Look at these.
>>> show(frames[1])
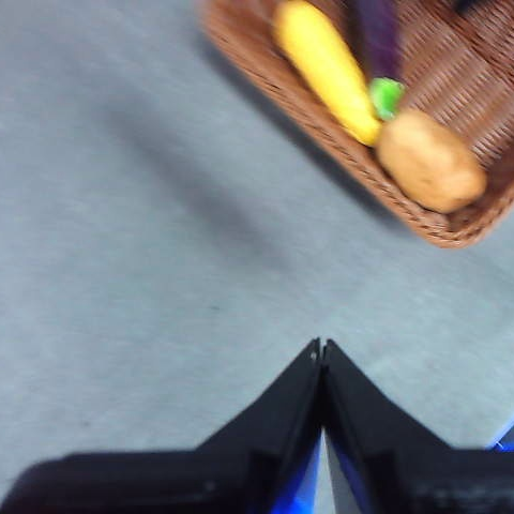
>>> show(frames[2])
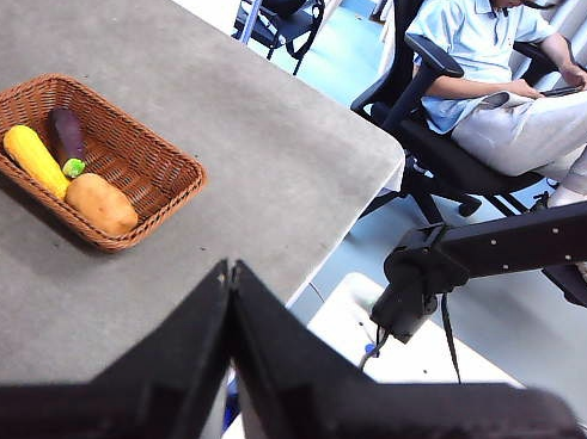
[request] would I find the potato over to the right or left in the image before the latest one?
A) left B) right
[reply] B) right
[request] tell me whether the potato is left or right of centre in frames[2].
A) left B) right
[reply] A) left
